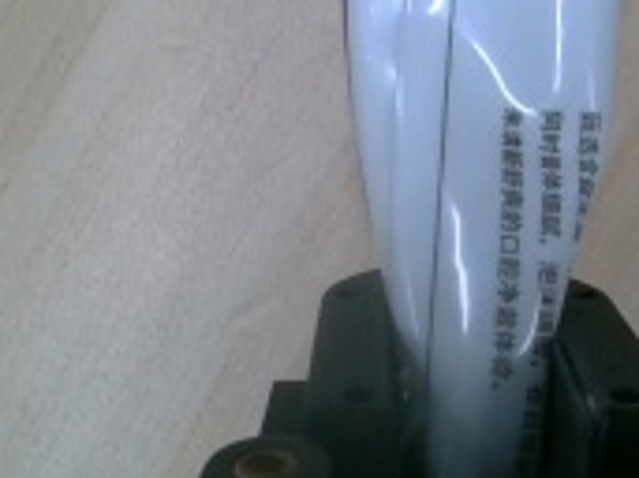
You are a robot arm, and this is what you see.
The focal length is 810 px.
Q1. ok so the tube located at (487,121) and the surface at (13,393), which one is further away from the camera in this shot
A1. The surface at (13,393).

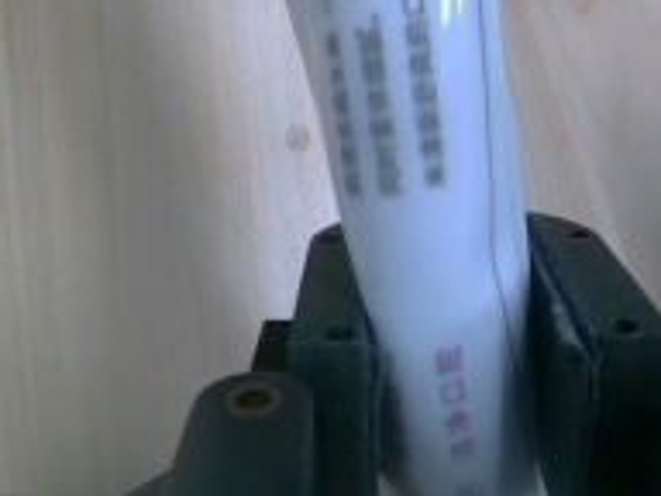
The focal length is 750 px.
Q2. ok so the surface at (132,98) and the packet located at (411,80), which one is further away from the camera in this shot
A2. The surface at (132,98).

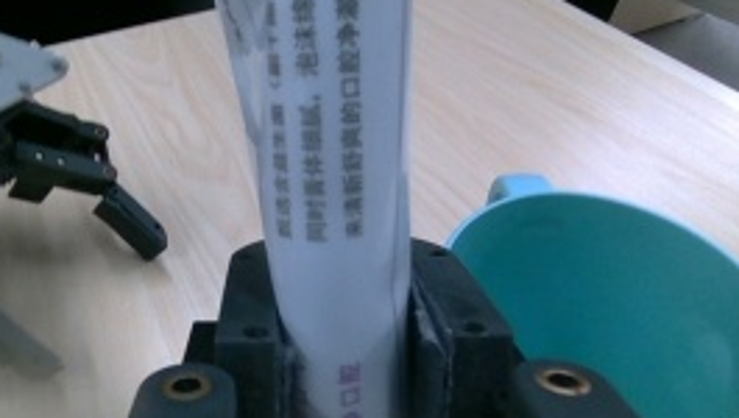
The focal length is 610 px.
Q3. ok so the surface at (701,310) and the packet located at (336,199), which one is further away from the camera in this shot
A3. The surface at (701,310).

